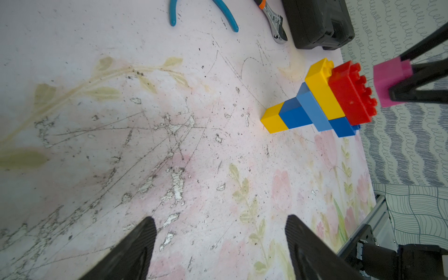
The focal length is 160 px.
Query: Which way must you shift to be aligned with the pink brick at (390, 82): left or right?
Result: Right
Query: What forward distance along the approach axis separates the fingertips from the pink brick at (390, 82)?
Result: 9.0 centimeters
